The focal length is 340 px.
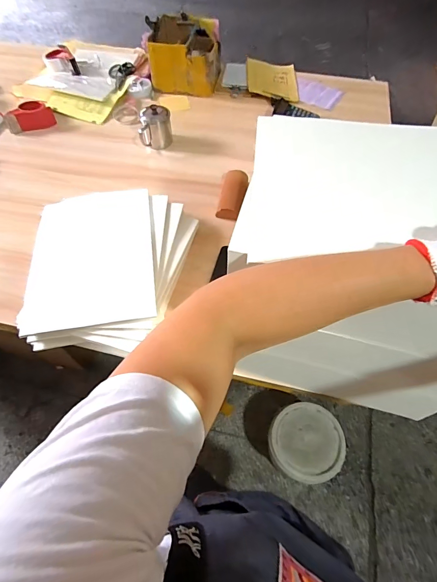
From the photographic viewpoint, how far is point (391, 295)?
0.979 feet

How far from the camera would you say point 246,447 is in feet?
4.544

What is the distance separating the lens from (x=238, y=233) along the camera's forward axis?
1.244 ft

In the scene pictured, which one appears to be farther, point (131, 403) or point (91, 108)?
point (91, 108)

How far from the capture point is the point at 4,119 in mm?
1115

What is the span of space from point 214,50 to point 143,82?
10.99 inches

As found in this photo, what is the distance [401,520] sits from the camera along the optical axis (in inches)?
49.69

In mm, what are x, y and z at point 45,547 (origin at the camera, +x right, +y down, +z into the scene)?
(-66, 97, 129)

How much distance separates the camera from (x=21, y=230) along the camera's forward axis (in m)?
0.917

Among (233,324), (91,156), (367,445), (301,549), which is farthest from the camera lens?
(367,445)

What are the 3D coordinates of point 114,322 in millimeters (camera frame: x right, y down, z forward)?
(-212, 65, 691)

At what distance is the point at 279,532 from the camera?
340 mm

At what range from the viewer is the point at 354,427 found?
1.454m

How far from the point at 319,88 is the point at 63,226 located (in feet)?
3.549

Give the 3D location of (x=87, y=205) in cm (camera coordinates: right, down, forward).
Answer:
(-32.9, -21.4, 85.3)

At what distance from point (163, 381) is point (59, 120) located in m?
1.232

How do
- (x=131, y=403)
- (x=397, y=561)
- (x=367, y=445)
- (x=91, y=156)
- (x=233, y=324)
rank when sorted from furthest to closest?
(x=367, y=445) → (x=397, y=561) → (x=91, y=156) → (x=233, y=324) → (x=131, y=403)

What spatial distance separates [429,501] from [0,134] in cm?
200.4

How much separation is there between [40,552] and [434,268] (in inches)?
12.93

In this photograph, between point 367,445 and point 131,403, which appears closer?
point 131,403

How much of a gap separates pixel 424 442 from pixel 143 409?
5.247 ft

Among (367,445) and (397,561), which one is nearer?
(397,561)

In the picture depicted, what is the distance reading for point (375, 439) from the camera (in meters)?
1.430
